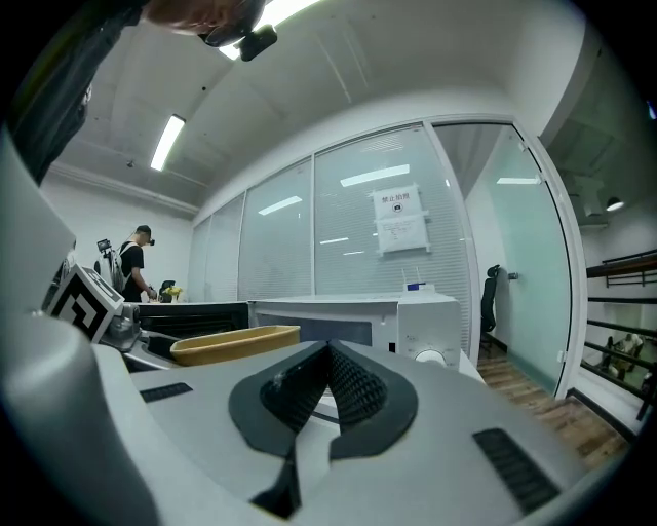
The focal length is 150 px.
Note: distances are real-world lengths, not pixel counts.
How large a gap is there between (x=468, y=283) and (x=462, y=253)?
7.18 inches

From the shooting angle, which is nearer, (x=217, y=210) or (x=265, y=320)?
(x=265, y=320)

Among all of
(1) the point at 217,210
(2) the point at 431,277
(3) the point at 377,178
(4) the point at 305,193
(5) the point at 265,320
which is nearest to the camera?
(5) the point at 265,320

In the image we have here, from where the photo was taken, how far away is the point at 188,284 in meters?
2.605

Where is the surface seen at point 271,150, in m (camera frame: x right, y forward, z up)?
(-0.778, 1.737, 1.534)

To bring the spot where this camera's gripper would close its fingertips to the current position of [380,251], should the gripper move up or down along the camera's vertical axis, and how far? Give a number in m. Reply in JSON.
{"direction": "up", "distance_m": 0.144}

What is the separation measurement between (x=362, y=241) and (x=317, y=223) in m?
0.422

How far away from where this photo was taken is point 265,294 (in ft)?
4.746

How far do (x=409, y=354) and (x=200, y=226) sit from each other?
366.8 centimetres

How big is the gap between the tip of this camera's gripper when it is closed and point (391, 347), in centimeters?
15.5

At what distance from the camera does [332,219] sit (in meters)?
1.196

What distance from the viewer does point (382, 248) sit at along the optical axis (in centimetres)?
99.4

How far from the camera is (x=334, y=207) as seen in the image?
1199mm

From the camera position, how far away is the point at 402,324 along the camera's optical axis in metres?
0.175

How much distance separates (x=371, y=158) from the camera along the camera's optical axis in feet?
3.614

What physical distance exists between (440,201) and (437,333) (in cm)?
104.1

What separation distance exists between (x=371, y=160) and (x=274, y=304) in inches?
51.14

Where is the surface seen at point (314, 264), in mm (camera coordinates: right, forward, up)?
(-118, 1219, 2)

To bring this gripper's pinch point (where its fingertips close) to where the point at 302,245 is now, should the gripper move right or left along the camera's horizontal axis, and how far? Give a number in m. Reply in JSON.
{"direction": "left", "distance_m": 0.224}

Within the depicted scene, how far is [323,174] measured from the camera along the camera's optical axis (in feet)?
4.236

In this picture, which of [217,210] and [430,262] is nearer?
[430,262]

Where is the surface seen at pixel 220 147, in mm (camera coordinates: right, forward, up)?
(-1965, 2049, 2113)

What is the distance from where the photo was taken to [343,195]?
1.173 meters

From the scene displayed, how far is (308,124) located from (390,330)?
2234 millimetres

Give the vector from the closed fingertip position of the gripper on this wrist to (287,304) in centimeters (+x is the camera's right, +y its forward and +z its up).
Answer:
(-7.6, 19.1, -2.6)

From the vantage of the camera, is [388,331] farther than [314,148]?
No

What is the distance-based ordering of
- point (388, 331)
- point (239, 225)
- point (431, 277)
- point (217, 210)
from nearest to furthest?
1. point (388, 331)
2. point (431, 277)
3. point (239, 225)
4. point (217, 210)
